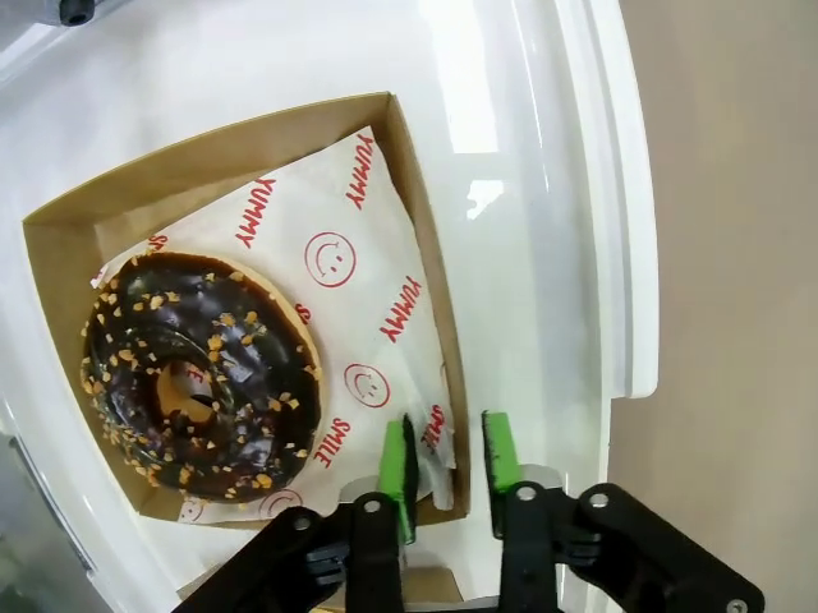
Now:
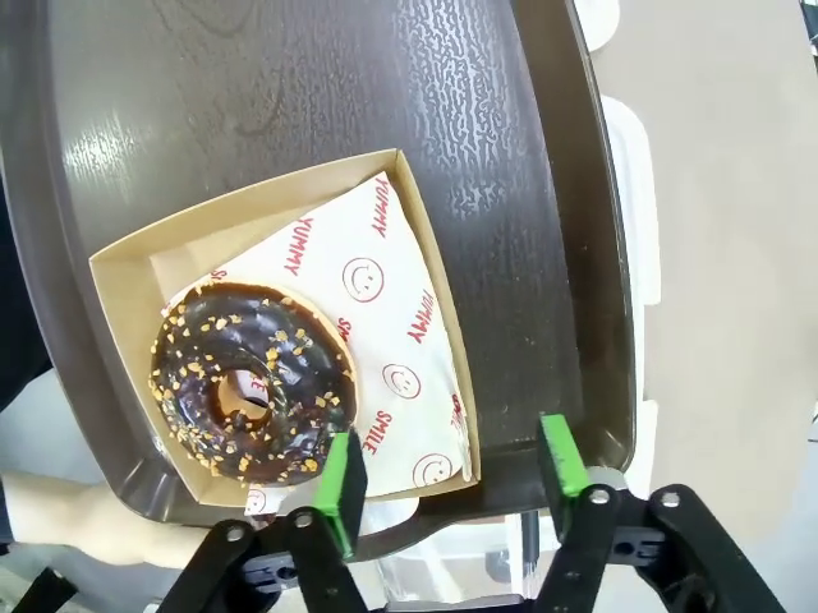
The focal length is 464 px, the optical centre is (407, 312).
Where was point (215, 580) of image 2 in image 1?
on the gripper
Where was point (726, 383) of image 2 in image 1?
[772, 507]
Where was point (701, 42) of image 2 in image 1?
out of view
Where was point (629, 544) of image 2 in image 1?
on the gripper
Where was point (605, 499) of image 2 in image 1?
on the gripper
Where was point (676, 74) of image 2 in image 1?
out of view
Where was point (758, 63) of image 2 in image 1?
out of view
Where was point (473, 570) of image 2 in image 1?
out of view
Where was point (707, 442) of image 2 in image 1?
hidden
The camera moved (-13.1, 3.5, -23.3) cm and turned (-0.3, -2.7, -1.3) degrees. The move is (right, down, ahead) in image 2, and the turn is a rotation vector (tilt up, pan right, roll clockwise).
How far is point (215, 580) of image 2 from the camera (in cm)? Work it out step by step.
In image 1: it moves with the camera, so can't triangulate
Estimated depth ≈ 8.0 cm
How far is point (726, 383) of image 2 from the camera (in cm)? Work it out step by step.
In image 1: (772, 507)
Lens distortion: too large to triangulate
Estimated depth ≈ 40.4 cm
